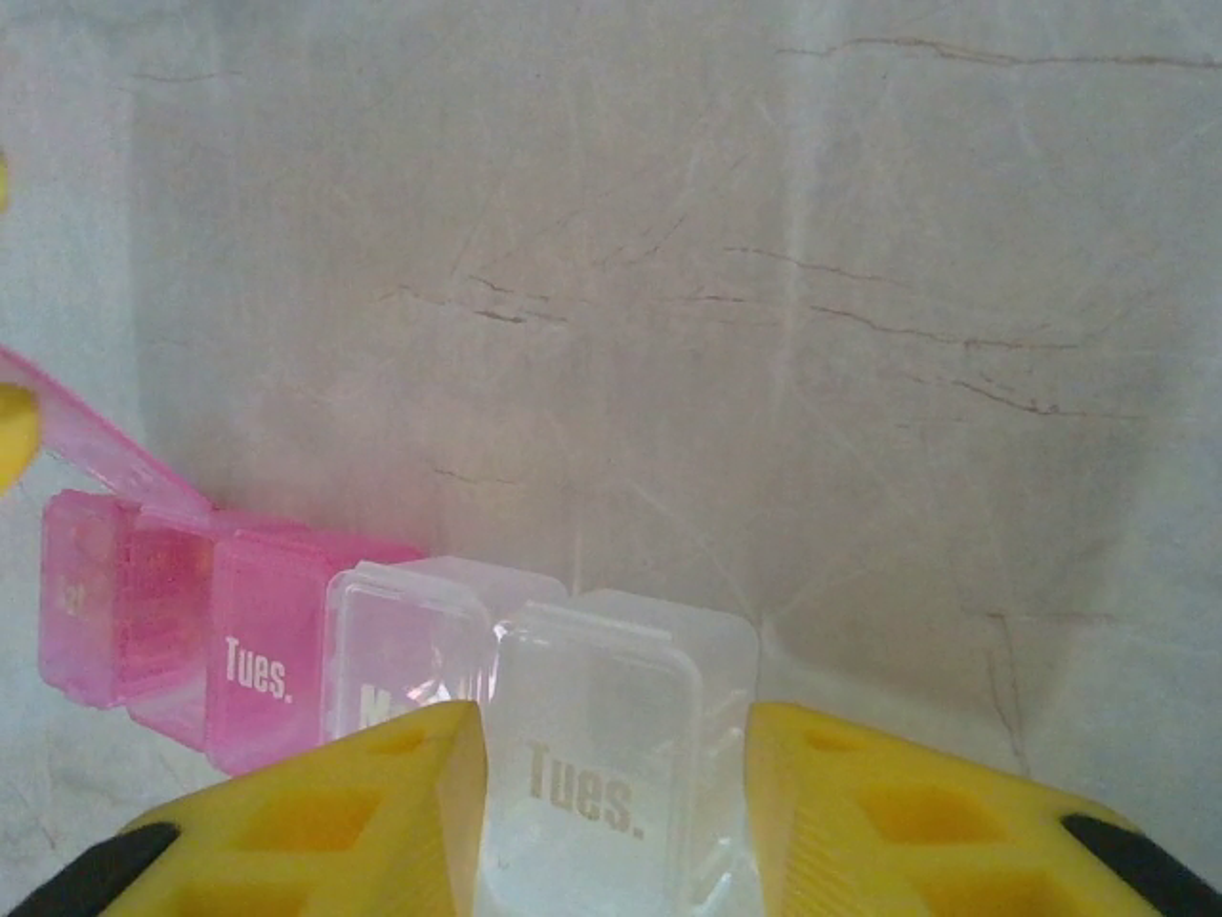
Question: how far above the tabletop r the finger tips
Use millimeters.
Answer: The fingertips are 15mm off the tabletop.

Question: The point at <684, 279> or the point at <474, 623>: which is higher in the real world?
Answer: The one that's higher is the point at <474, 623>.

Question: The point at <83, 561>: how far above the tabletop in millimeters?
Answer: Relative to the tabletop, the height of the point at <83, 561> is 23mm.

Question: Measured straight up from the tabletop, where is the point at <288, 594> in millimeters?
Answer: Measured up from the tabletop, the point at <288, 594> is at 21mm.

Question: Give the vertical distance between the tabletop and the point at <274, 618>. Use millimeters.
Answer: The point at <274, 618> is 21mm above the tabletop.

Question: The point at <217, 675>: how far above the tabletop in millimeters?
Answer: The point at <217, 675> is 23mm above the tabletop.

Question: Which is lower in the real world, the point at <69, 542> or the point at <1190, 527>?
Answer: The one that's lower is the point at <1190, 527>.

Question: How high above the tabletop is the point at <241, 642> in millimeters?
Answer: The point at <241, 642> is 22mm above the tabletop.

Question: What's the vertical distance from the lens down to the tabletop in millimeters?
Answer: The camera is 95mm above the tabletop.

